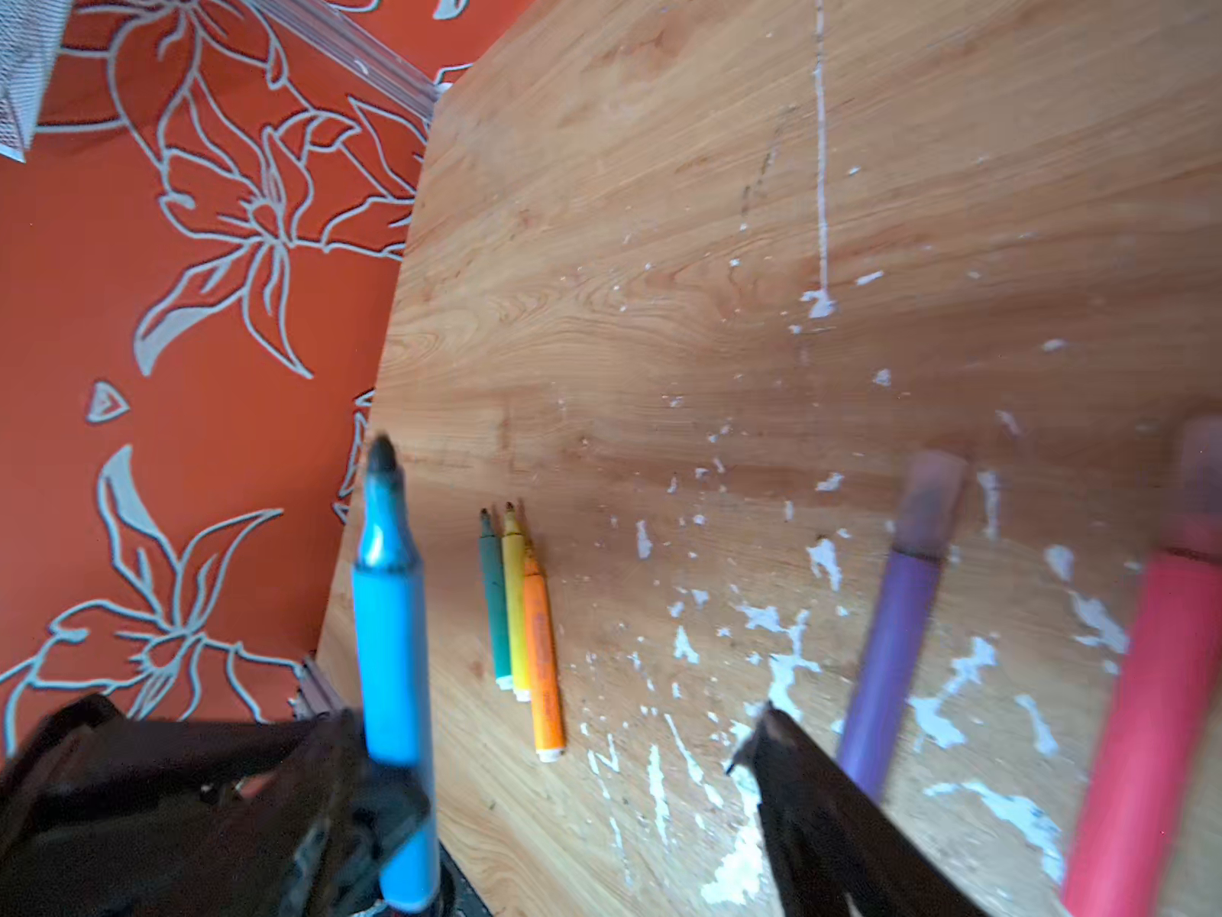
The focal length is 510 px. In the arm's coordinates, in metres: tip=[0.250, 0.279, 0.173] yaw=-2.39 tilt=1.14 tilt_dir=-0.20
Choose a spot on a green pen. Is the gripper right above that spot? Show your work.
Green pen: at (496, 604)
Going straight down, the gripper lands at: (872, 696)
Gap right in the picture: about -0.229 m
Gap up in the picture: about 0.043 m
Picture right, in the arm's axes = (cos(yaw), sin(yaw)) = (cos(-2.39), sin(-2.39)) = (-0.731, -0.683)
Picture up, in the arm's axes = (-sin(yaw), cos(yaw)) = (0.683, -0.731)
Move = gap right * picture right + gap up * picture up = -0.229 * (-0.731, -0.683) + 0.043 * (0.683, -0.731) = (0.197, 0.125) m
Target = tip + move = (0.250, 0.279) + (0.197, 0.125) = (0.447, 0.404) m
Length of the move = sqrt(0.197^2 + 0.125^2) = 0.233 m
Lined up (within 0.02 m)? 0.233 >= 0.02, so no
